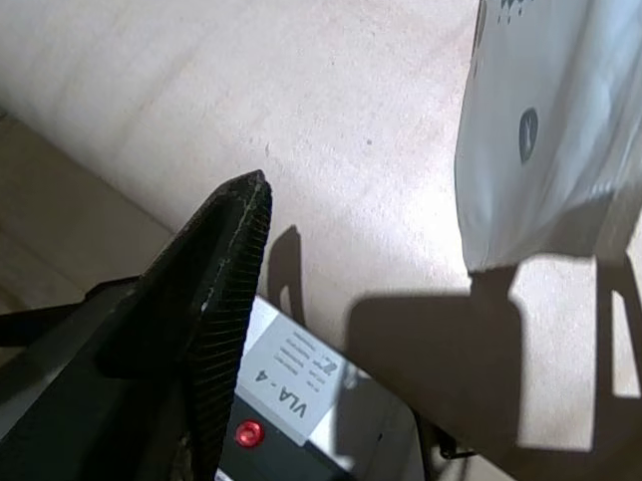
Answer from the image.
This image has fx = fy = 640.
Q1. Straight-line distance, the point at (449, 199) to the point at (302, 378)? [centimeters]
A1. 52.7 cm

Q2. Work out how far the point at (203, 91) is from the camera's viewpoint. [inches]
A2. 6.9 in

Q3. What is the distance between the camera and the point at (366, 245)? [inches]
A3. 6.5 in

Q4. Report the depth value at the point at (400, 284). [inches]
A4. 6.4 in

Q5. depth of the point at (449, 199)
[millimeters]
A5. 163 mm

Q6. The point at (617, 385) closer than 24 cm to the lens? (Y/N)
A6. Y

